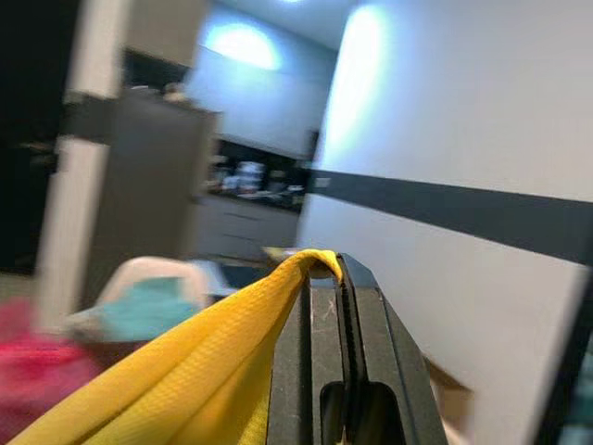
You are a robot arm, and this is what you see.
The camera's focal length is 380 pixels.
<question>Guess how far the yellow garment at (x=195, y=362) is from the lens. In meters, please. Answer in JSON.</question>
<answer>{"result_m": 0.09}</answer>
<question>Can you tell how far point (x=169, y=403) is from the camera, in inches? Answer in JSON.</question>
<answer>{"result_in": 4}</answer>
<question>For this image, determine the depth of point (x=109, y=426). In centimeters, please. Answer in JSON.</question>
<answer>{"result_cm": 9}</answer>
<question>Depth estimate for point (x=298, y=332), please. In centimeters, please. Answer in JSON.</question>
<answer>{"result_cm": 8}</answer>
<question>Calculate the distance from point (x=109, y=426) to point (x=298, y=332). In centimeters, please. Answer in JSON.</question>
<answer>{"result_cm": 6}</answer>
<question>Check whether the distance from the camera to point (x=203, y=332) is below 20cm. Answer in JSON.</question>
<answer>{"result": true}</answer>
